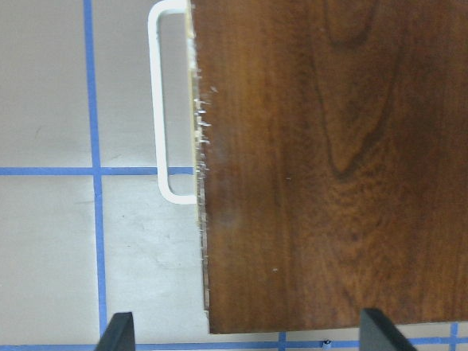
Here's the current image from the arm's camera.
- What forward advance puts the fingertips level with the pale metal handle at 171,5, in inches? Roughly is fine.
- 6 in
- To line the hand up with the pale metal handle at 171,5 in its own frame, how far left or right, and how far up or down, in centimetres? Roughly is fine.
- left: 5 cm; up: 19 cm
